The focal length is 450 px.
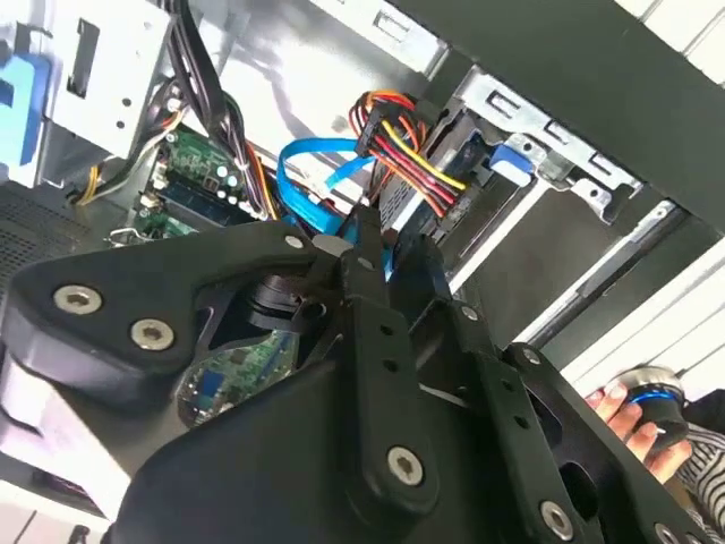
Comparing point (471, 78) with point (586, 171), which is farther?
point (586, 171)

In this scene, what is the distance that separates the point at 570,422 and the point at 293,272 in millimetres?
75

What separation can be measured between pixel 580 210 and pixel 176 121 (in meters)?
0.262

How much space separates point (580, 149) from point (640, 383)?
36.8 cm

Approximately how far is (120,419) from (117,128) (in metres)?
0.147

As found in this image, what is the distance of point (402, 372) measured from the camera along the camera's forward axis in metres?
0.083

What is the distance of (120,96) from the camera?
16.9 cm

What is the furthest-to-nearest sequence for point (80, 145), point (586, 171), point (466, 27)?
point (80, 145), point (586, 171), point (466, 27)

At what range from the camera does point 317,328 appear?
115 millimetres

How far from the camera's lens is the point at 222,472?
2.39 inches

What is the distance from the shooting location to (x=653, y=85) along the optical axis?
146 millimetres

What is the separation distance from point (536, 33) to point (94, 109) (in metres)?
0.163

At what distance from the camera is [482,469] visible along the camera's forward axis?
80 mm

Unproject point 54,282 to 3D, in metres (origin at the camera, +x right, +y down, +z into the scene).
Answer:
(-0.049, 0.002, 0.070)

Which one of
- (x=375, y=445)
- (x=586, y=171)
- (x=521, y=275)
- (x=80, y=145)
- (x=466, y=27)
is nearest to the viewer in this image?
(x=375, y=445)

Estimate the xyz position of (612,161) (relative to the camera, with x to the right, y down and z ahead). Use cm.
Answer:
(9.2, -3.9, 16.2)

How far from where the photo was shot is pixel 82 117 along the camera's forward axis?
175 millimetres

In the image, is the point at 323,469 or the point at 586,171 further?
the point at 586,171

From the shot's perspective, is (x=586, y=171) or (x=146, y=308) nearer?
(x=146, y=308)

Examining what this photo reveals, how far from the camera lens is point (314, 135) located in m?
0.339

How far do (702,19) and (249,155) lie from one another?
0.307 m

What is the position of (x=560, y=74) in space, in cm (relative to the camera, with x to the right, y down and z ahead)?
(6.5, -6.4, 14.6)

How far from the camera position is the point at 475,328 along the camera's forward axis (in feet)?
0.396
